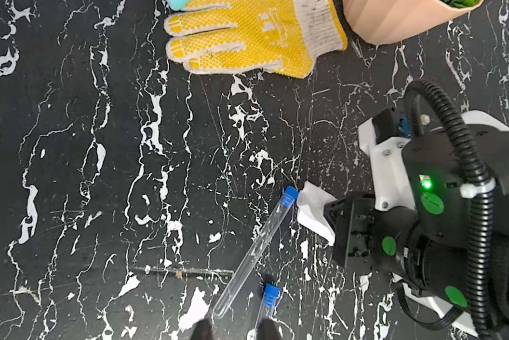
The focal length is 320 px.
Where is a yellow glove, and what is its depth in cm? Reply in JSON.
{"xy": [244, 29], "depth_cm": 38.6}
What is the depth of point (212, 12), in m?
0.38
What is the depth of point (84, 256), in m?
0.32
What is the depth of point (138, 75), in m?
0.36
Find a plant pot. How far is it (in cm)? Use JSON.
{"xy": [388, 7], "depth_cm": 37.2}
